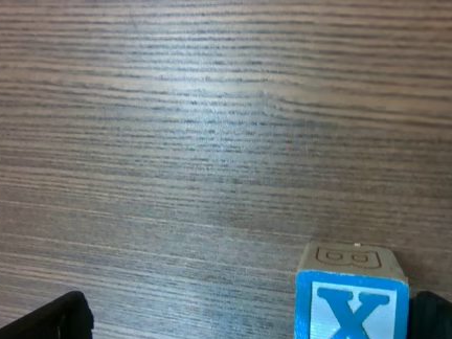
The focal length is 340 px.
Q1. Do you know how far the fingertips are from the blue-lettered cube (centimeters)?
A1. 2.9

